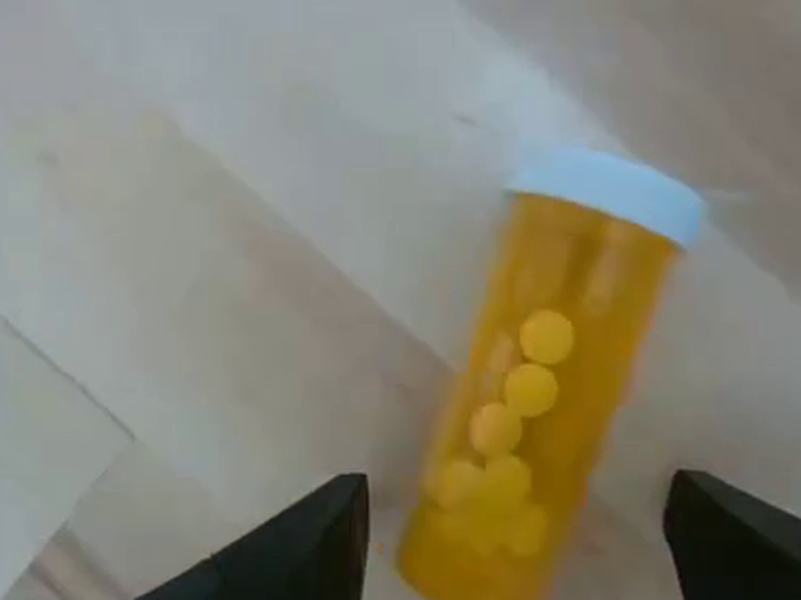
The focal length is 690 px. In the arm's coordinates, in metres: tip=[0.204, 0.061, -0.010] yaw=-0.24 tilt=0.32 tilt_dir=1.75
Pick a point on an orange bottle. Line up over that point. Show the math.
Orange bottle: at (542, 403)
Where the gripper would land: (528, 500)
Offset right in the image ≈ 0.003 m
Offset up in the image ≈ 0.017 m
Image right, in the arm's axes = (cos(yaw), sin(yaw)) = (cos(-0.24), sin(-0.24)) = (0.971, -0.238)
Image up, in the arm's axes = (-sin(yaw), cos(yaw)) = (0.238, 0.971)
Move = offset right × image right + offset up × image up = 0.003 × (0.971, -0.238) + 0.017 × (0.238, 0.971) = (0.007, 0.016) m
Target = tip + move = (0.204, 0.061) + (0.007, 0.016) = (0.211, 0.077) m
Distance to move = √(0.007² + 0.016²) = 0.017 m
Lined up before moving (within 0.02 m)? 0.017 < 0.02, so yes
